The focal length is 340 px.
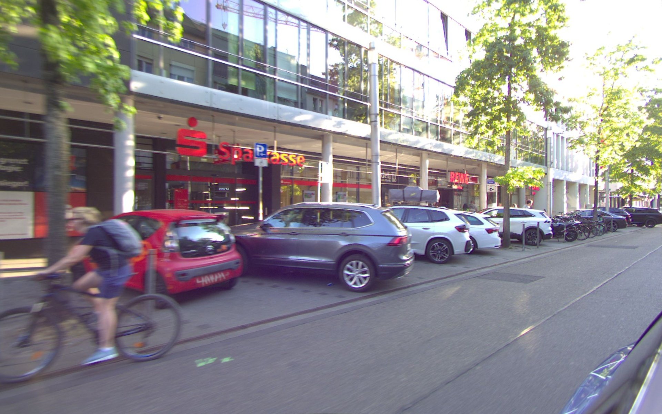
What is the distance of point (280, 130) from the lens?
39.6 ft

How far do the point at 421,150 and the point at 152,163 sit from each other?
39.4 ft

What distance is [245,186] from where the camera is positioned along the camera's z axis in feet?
52.6

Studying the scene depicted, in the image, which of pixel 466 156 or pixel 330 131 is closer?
pixel 330 131

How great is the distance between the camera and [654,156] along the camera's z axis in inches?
1184

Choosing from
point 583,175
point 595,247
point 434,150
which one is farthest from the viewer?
point 583,175

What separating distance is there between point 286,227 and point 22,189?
7823 millimetres

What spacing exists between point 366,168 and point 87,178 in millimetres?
13439

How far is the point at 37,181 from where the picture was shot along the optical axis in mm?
9576

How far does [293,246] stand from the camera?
23.0 ft

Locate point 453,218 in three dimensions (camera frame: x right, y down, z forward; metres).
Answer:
(3.71, 0.44, 9.98)

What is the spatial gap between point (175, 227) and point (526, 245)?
43.2 ft

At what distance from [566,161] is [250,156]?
3033 cm

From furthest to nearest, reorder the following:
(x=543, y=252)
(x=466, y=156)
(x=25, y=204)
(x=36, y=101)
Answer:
(x=466, y=156)
(x=543, y=252)
(x=25, y=204)
(x=36, y=101)

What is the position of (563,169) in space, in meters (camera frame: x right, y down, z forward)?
(20.22, -2.76, 29.16)

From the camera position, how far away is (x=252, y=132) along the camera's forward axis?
12.2 metres

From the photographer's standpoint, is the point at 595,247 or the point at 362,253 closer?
the point at 362,253

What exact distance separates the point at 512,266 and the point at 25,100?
43.0 feet

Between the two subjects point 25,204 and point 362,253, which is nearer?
point 362,253

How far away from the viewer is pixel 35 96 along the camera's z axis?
811cm

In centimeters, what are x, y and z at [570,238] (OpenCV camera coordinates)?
(1194, 165, 1675)

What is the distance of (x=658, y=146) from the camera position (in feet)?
99.2

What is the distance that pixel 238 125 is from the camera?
11.1 meters
